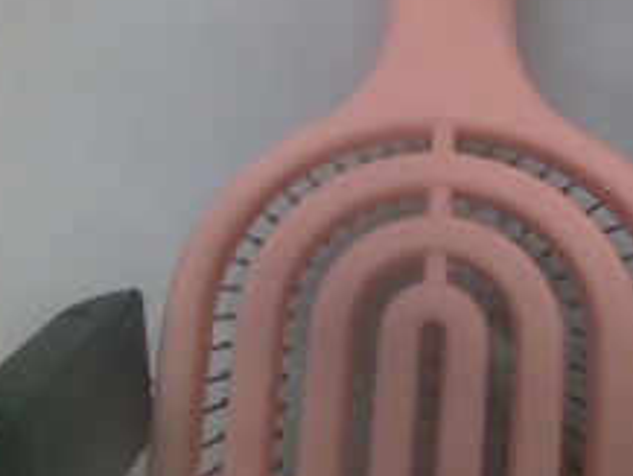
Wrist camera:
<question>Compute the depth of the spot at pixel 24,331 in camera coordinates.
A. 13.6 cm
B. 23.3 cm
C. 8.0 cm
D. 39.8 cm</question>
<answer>A.</answer>
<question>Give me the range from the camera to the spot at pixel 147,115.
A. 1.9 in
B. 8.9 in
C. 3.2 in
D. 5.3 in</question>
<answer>D.</answer>
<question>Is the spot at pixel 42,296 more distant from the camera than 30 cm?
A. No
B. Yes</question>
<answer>A.</answer>
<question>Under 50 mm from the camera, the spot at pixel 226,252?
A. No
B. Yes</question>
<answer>A.</answer>
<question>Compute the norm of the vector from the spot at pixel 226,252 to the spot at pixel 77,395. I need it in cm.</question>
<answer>2.4 cm</answer>
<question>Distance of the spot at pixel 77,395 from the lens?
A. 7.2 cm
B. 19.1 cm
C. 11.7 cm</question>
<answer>A.</answer>
